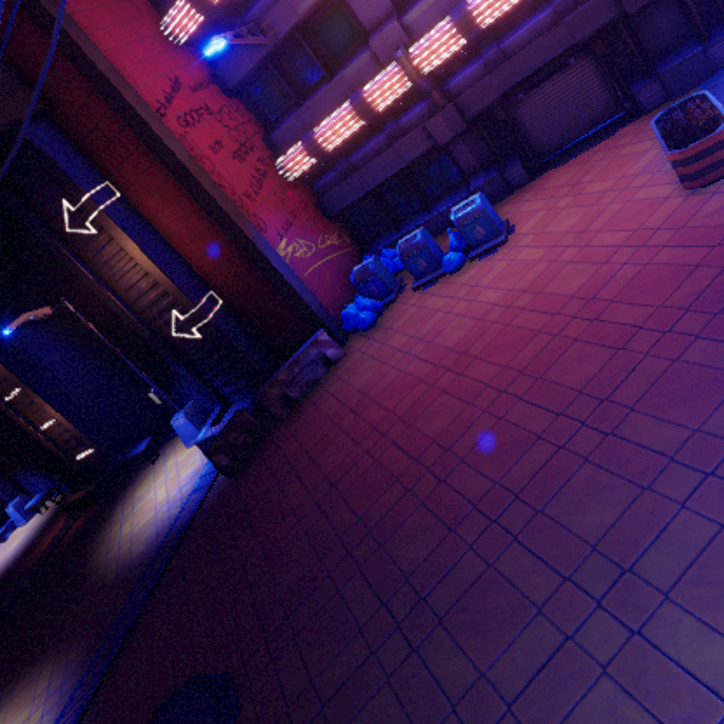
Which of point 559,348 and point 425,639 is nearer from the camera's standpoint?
point 425,639

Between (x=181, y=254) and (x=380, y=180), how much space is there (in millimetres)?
6118

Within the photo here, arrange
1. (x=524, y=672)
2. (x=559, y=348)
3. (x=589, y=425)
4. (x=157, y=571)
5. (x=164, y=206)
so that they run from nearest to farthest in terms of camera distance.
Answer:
(x=524, y=672)
(x=589, y=425)
(x=559, y=348)
(x=157, y=571)
(x=164, y=206)

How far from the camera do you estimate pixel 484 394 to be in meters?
9.53

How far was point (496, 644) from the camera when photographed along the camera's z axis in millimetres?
6162

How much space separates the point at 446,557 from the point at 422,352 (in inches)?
211

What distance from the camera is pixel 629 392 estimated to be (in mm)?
7537

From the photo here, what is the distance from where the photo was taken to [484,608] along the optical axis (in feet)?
21.6

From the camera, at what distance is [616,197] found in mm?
11527

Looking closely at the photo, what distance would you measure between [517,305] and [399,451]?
371cm

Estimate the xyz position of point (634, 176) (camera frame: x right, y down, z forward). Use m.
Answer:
(5.62, -3.88, 11.70)

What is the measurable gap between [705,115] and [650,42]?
4489 mm

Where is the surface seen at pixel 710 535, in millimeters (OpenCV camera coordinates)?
(3298, 1626, 5598)

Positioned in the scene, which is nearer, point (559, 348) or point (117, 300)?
point (559, 348)

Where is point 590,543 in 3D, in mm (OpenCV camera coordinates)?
(2463, 1952, 6320)

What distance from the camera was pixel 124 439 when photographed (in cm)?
2093

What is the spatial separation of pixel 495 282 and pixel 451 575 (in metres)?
6.91

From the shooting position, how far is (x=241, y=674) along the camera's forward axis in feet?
27.4

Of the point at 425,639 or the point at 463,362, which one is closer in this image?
the point at 425,639

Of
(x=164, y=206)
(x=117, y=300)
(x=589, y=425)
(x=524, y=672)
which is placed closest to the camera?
(x=524, y=672)

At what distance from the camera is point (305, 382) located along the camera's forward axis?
14.4 m

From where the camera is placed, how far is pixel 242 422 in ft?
46.1

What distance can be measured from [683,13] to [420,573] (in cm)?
1345
